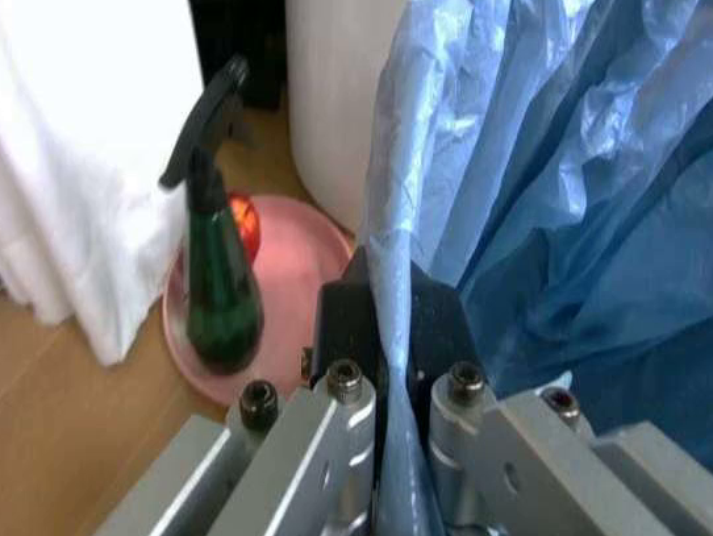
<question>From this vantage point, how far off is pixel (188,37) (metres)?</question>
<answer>0.376 metres</answer>
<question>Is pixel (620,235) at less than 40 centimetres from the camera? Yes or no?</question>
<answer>yes</answer>
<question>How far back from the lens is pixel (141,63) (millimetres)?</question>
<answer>344 millimetres</answer>
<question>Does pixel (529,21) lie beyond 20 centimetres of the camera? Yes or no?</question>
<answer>no</answer>
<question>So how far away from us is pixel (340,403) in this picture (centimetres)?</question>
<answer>9.4 centimetres</answer>
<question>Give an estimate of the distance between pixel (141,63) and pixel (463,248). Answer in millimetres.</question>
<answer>292 millimetres</answer>
